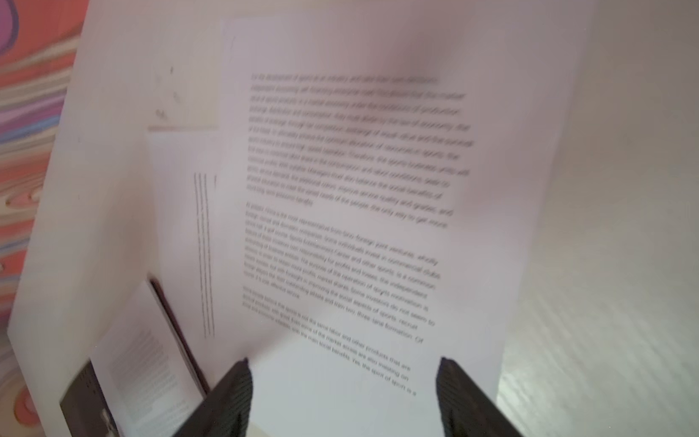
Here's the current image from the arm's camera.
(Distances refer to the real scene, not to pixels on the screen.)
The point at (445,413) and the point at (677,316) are 10 cm apart.
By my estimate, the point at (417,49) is 14 cm from the camera.
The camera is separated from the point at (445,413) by 9 cm.
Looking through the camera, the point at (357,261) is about 17 cm away.
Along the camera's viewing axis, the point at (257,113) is 19 cm out.
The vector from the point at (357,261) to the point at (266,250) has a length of 7 cm.
